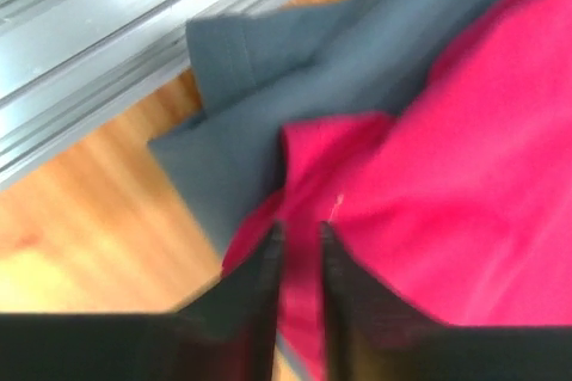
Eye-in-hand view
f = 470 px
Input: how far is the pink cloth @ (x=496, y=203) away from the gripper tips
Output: 3.9 inches, roughly.
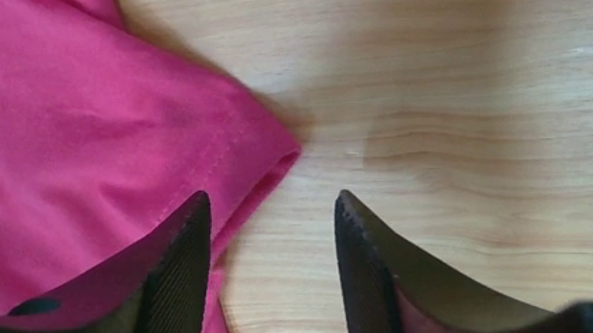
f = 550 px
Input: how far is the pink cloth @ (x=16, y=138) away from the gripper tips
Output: 4.1 inches, roughly.
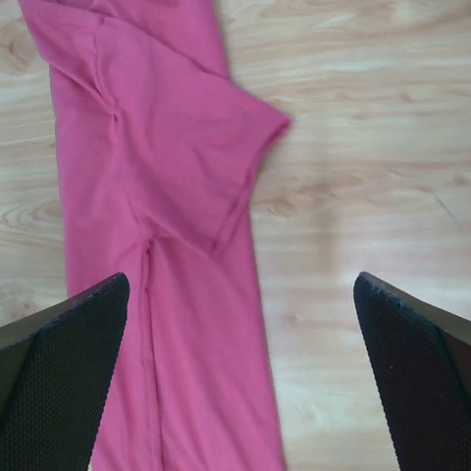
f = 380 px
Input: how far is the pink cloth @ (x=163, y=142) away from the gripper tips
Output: 9.6 inches, roughly.
